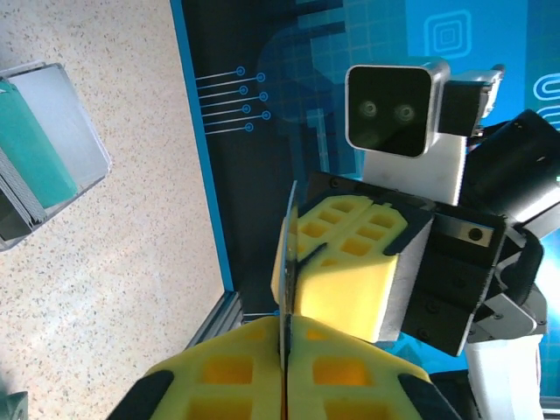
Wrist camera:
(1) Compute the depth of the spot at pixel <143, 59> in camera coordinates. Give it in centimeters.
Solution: 50.1 cm.
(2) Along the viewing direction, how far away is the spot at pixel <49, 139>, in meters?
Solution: 0.260 m.
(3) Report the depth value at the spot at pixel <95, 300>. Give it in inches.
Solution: 14.5 in.
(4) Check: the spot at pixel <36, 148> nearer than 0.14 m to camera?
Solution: No.
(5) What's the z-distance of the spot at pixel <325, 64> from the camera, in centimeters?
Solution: 65.2 cm.
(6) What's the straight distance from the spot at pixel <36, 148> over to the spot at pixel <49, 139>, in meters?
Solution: 0.016 m.
